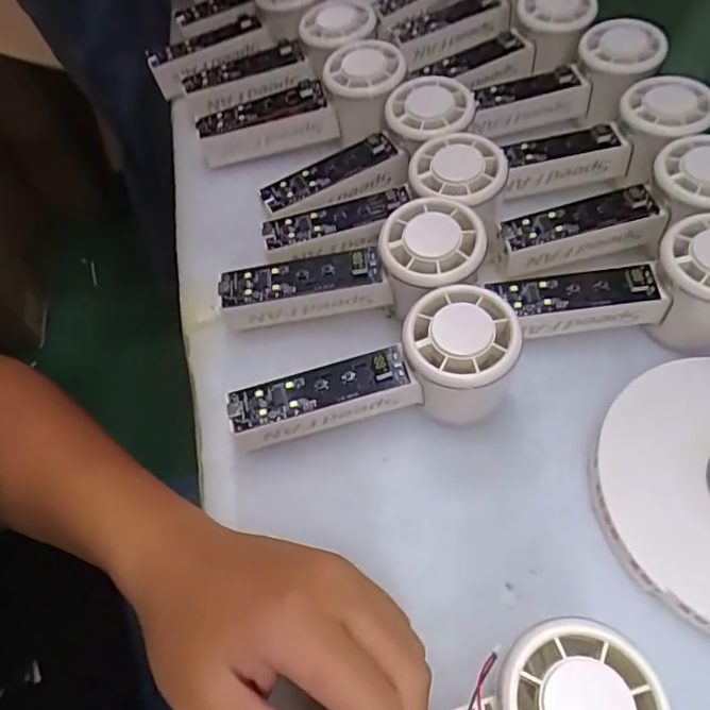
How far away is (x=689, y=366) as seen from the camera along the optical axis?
12.54 inches

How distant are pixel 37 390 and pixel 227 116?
22.3 cm

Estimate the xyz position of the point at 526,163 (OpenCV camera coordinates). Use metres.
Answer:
(0.114, -0.127, 0.392)

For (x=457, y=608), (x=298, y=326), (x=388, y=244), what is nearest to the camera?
(x=457, y=608)

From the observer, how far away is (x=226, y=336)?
0.36 meters

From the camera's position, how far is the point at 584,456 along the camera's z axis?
31.2cm

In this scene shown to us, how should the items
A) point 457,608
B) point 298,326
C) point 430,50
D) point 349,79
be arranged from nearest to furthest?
point 457,608 → point 298,326 → point 349,79 → point 430,50

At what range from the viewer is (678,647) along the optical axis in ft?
0.85

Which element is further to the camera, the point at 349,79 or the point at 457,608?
the point at 349,79

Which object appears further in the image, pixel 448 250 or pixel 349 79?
pixel 349 79

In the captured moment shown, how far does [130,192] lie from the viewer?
1.15m

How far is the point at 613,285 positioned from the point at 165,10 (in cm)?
51.5

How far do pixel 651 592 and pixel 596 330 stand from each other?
0.469 ft

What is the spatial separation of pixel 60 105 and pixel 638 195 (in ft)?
3.33

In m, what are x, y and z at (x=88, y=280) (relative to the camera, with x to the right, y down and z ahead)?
(-0.616, -0.173, 1.367)

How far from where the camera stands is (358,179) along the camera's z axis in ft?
1.25

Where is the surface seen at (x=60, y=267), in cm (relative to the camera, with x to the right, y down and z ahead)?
(-66.5, -19.8, 133.1)

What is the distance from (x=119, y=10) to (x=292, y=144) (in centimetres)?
32.4

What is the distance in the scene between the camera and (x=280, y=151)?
428 millimetres

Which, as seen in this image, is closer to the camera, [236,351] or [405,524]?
[405,524]

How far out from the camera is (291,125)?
0.42 meters

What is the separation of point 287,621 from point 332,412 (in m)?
0.12

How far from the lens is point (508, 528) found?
0.30 metres
